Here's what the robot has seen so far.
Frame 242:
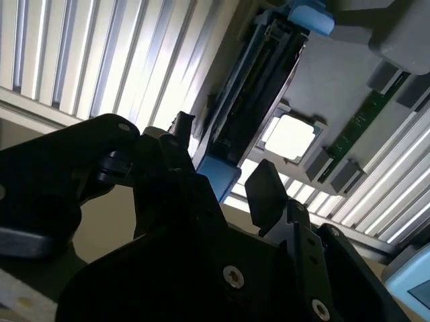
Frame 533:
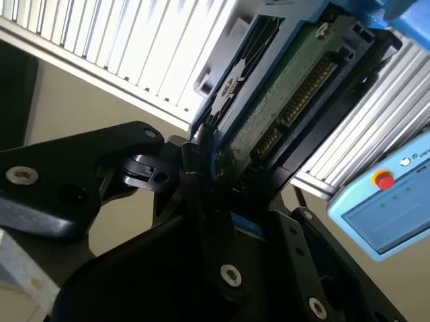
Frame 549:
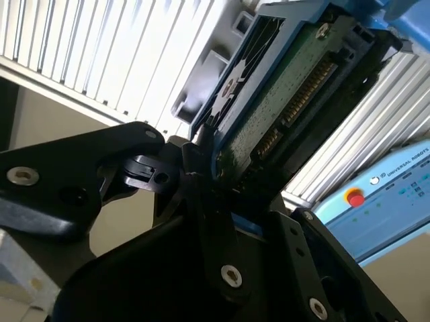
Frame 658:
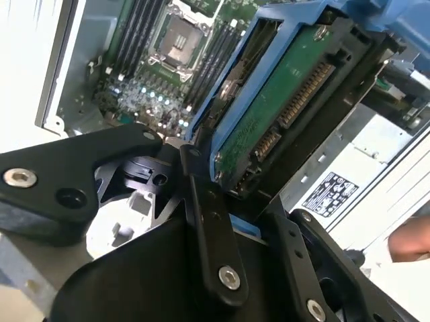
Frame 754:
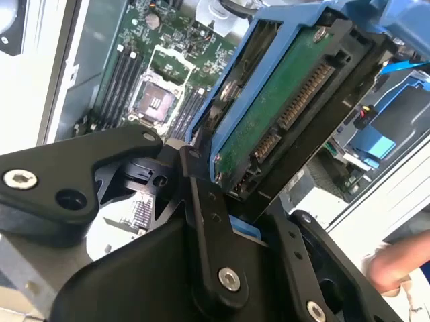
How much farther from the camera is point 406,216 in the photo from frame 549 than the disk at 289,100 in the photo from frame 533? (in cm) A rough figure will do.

45 centimetres

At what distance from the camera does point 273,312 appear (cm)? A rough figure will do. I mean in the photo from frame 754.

7 centimetres

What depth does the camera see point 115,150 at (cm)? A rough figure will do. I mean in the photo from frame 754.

9 centimetres

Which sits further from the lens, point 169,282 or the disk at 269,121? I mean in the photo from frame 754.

The disk at 269,121

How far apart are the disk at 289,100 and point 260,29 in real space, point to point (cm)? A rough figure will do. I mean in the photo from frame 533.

8 centimetres

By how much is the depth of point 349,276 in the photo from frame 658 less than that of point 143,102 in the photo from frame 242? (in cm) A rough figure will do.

19 centimetres

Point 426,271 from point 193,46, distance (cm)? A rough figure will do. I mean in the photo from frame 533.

212 centimetres

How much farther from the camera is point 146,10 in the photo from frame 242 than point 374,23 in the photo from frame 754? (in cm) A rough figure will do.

16 centimetres

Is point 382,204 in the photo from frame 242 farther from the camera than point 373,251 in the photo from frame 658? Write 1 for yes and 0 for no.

0

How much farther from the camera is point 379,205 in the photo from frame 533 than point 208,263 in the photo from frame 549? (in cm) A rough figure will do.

46 centimetres

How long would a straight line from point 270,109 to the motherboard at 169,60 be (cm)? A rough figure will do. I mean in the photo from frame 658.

36 centimetres

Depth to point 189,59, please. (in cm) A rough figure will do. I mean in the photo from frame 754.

43 centimetres

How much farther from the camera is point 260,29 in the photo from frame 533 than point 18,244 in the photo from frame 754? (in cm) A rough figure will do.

10 centimetres

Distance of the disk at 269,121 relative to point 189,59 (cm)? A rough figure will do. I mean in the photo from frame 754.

36 centimetres

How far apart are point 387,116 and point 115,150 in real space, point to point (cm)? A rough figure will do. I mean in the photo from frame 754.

41 centimetres

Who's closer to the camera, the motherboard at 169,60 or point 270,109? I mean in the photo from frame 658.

Point 270,109

